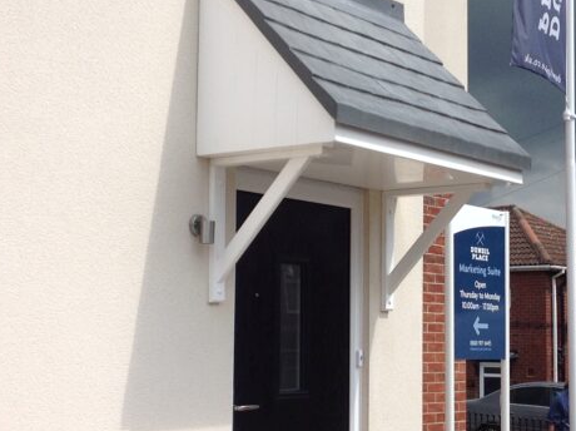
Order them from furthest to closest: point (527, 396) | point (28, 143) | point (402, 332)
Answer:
point (527, 396), point (402, 332), point (28, 143)

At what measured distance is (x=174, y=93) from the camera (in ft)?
16.1

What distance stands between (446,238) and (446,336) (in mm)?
635

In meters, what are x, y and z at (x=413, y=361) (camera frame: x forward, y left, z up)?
(6.45, -0.75, -0.86)

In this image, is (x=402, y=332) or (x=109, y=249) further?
(x=402, y=332)

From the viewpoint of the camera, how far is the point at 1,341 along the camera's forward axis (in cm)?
411

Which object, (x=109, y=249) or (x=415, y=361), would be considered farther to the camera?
(x=415, y=361)

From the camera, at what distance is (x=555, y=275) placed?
32407 mm

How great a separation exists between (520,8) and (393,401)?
3.20m

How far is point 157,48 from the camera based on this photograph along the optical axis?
15.9 ft

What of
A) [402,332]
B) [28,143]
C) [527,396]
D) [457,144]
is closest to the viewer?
[28,143]

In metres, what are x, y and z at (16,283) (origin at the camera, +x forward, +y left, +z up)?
(4.17, 1.01, -0.25)

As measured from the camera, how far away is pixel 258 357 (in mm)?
5344

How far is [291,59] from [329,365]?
1818 millimetres

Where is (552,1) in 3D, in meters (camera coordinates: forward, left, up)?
(8.12, -1.99, 1.61)

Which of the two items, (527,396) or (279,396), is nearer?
(279,396)

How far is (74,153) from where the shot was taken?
174 inches

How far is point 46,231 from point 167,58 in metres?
1.04

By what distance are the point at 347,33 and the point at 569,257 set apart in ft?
11.1

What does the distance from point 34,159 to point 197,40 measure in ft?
3.71

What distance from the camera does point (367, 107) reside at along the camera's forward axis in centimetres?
472

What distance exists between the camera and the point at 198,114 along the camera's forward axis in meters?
5.01

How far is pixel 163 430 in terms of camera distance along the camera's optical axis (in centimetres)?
471
